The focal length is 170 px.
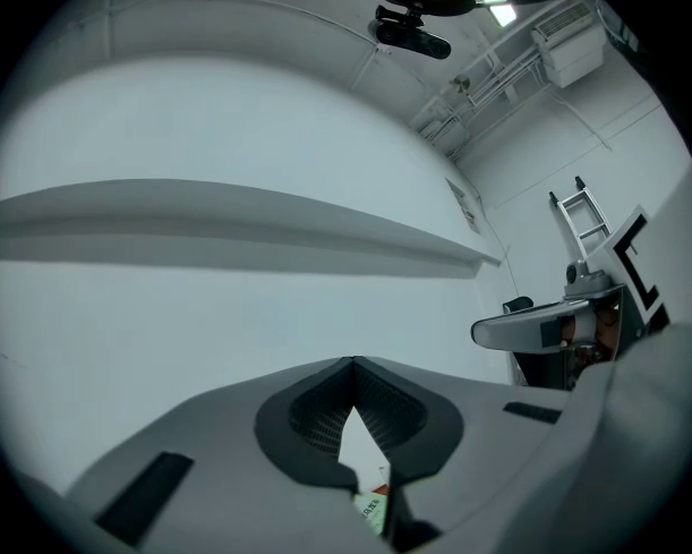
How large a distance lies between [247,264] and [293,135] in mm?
505

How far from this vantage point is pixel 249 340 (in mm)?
410

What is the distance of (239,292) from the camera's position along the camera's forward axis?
0.436 meters

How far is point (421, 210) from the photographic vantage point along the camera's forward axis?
79.4 centimetres

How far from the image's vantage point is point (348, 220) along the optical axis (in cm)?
58.6

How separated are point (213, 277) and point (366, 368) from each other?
0.499m

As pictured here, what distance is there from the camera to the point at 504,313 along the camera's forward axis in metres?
1.207

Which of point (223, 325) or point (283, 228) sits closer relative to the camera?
point (223, 325)

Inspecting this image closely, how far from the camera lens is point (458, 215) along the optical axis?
3.644 ft

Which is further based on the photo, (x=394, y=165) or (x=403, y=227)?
(x=394, y=165)

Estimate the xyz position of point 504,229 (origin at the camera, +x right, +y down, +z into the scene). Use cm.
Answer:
(186.1, -55.9, 152.6)

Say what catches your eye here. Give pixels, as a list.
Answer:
- green packet (373, 508)

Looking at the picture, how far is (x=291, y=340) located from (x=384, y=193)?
0.654 meters

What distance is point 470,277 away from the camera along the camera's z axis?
48.96 inches

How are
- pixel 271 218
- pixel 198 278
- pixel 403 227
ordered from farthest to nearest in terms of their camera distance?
pixel 403 227, pixel 271 218, pixel 198 278

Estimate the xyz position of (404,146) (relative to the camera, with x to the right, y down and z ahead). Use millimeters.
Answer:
(451, -1013, 1091)

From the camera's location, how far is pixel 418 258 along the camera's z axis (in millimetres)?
913

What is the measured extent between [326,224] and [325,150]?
31.0 cm
